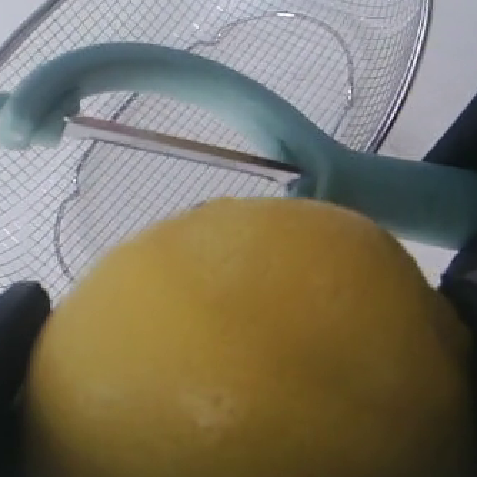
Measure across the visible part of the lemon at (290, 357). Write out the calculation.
Physical size ≈ 5.8 cm
Edges: (33, 357), (467, 357)
Apparent size = 467 − 33 = 434 px
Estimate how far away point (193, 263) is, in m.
0.087
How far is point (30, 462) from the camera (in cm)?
9.0
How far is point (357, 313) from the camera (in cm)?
8.5
